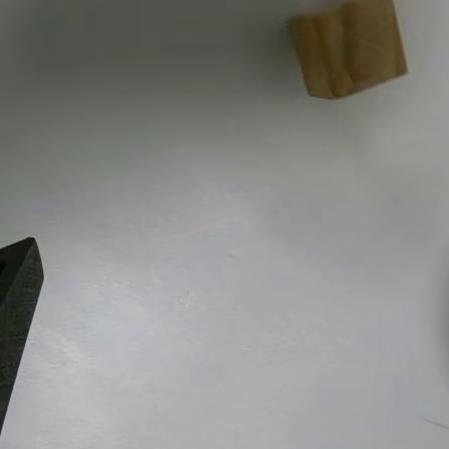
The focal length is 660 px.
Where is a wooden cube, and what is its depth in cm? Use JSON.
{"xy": [348, 40], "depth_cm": 19.5}
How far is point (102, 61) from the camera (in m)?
0.202
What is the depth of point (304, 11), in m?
0.212
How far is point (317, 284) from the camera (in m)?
0.247
